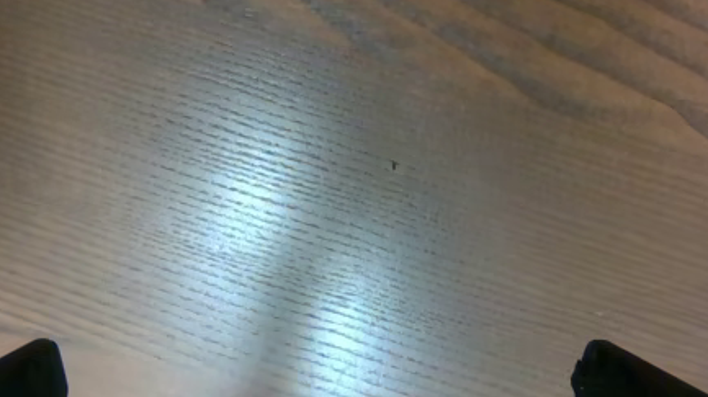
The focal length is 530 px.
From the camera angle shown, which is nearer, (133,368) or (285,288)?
(285,288)

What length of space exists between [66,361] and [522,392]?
0.237m

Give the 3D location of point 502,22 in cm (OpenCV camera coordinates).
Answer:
(5.6, -6.7, 20.3)

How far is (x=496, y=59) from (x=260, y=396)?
0.202 metres

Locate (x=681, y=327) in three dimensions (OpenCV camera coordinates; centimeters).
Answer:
(15.2, 6.0, 25.9)

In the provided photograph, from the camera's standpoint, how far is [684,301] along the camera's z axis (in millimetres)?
253

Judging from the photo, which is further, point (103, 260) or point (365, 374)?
point (365, 374)

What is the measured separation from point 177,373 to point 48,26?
178 mm

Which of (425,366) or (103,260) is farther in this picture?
(425,366)

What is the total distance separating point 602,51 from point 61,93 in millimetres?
218

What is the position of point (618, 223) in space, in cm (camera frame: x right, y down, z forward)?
(11.3, 1.0, 23.7)

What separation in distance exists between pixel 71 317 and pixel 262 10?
18.1cm

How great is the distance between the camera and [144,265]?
24.6 centimetres

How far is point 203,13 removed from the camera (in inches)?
7.89

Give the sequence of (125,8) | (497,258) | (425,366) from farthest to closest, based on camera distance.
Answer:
(425,366), (497,258), (125,8)

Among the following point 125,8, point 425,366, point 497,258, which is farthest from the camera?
point 425,366

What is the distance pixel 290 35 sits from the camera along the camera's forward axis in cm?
20.4

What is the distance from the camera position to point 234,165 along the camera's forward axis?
0.226 metres

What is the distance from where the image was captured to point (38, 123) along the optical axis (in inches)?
8.57

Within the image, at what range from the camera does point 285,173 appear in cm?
22.7

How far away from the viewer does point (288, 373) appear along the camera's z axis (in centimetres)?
27.2

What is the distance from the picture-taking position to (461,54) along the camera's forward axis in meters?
0.208

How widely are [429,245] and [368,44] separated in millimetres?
93
